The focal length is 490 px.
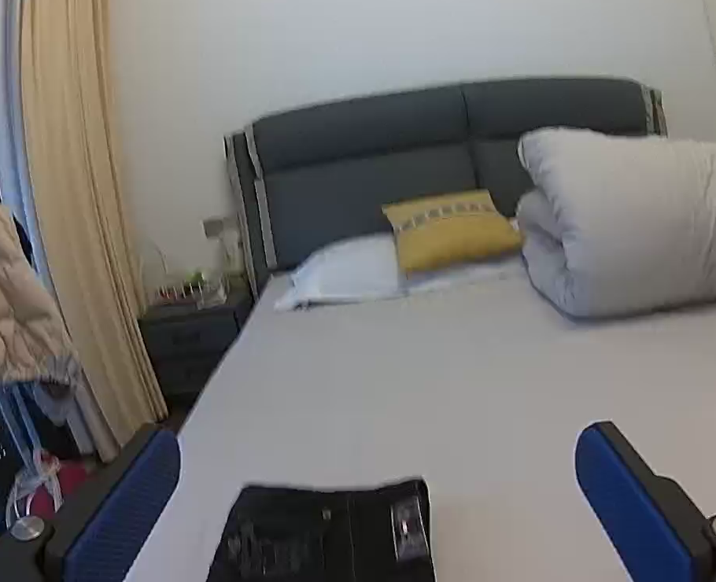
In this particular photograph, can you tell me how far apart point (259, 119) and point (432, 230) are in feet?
3.248

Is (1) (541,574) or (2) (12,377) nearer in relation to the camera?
(1) (541,574)

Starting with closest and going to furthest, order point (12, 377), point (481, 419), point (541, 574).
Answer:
1. point (541, 574)
2. point (481, 419)
3. point (12, 377)

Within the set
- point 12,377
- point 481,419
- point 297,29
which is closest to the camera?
point 481,419

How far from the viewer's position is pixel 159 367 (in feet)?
6.664

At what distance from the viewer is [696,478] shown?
0.473 metres

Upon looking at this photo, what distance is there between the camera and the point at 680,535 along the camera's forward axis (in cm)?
6.6

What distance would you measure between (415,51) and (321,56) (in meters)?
0.430

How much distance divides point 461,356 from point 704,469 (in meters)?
0.590

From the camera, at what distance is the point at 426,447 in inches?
28.22

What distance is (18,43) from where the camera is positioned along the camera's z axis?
4.236 feet

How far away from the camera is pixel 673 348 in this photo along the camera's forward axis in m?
0.819

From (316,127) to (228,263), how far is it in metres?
0.752

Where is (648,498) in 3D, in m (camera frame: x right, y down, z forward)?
(0.060, 0.043, 0.079)

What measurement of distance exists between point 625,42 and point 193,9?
83.61 inches

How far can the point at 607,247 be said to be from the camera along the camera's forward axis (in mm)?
952

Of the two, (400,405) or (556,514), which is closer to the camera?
(556,514)

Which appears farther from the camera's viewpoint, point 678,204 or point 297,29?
point 297,29

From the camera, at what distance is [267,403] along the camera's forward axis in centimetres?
95.3

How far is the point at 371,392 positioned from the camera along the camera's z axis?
93.0 centimetres

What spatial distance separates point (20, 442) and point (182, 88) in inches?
66.33

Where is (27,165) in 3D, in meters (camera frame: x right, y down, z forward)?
(-1.191, -0.440, 1.389)

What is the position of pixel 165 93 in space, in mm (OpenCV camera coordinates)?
(-929, -939, 2036)
